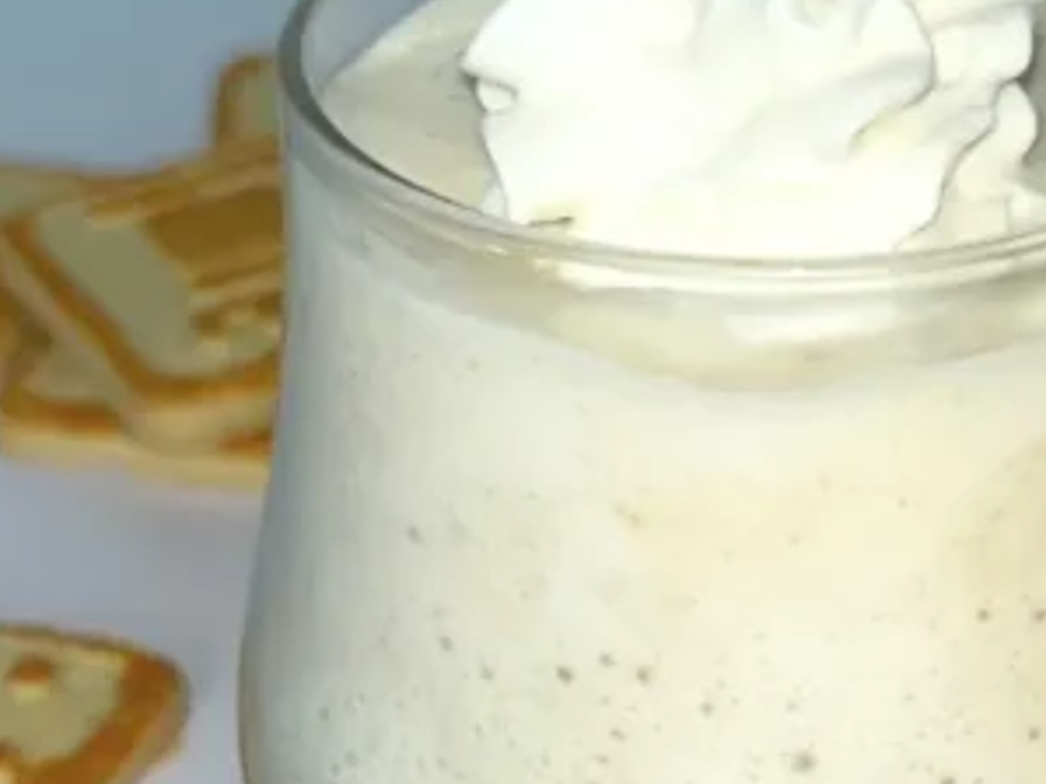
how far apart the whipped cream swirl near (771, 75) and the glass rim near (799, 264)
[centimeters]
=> That's roughly 2.2 centimeters.
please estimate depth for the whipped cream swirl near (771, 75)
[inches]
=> Around 15.3 inches.
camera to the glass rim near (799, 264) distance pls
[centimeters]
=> Around 37.1 centimeters.
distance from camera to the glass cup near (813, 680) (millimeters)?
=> It's roughly 383 millimeters from the lens.
